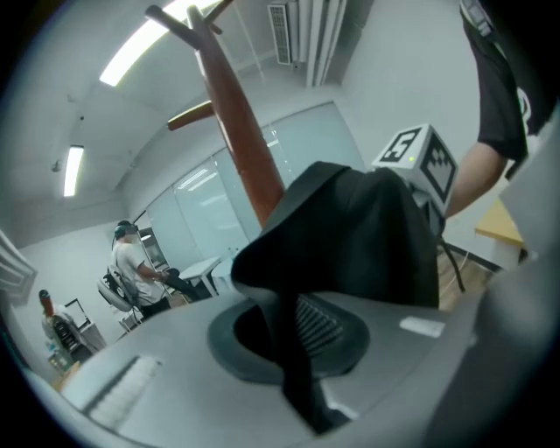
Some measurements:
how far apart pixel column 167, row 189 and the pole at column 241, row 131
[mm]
3188 mm
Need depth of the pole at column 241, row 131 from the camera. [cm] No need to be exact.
10 cm
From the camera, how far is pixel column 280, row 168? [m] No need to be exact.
1.98 m
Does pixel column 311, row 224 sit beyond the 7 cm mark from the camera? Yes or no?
yes
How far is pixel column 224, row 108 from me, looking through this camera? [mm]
94 mm
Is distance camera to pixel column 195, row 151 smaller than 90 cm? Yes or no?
no
